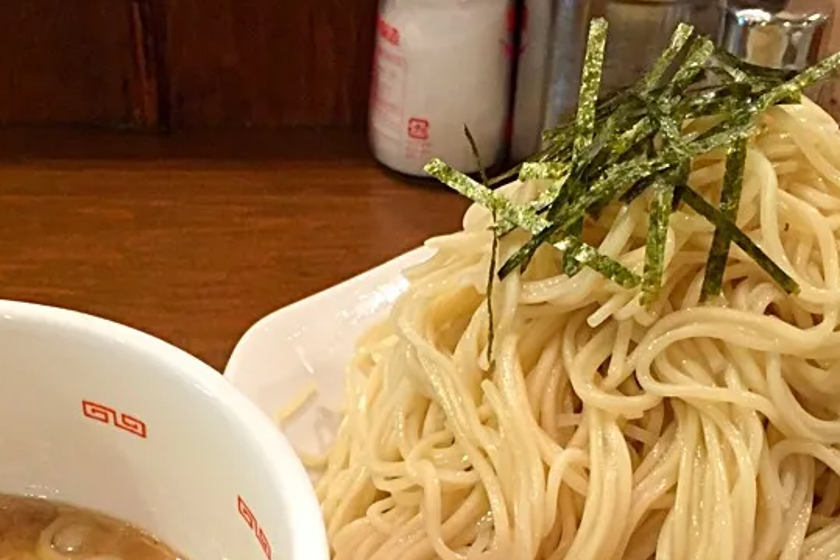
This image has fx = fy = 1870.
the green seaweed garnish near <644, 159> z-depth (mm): 511
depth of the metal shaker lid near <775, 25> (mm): 590
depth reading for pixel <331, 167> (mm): 760
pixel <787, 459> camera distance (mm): 508
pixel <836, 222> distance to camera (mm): 522
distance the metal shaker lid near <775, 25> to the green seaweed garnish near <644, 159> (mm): 111
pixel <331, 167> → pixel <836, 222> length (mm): 282
